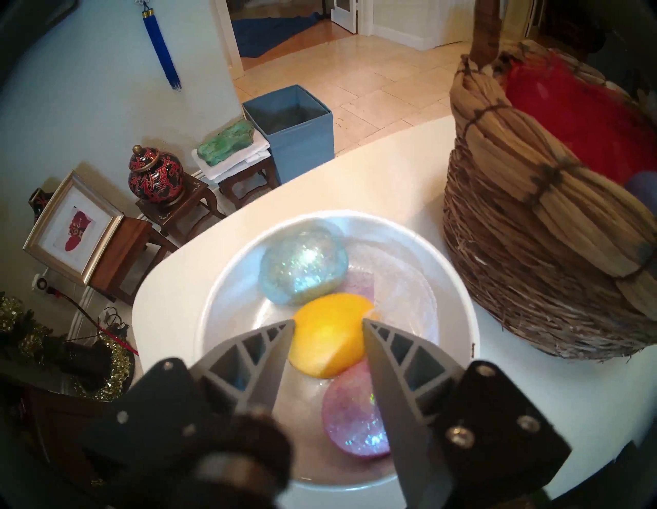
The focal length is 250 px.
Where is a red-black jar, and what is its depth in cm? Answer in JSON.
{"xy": [155, 174], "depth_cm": 81.8}
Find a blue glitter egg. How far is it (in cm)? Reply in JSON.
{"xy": [304, 271], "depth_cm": 13.1}
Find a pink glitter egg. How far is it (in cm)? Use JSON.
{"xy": [352, 420], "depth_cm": 10.0}
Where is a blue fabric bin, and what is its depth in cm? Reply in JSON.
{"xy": [295, 139], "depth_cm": 107.6}
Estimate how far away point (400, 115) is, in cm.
160.6
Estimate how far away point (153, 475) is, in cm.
4.1
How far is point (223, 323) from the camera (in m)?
0.133
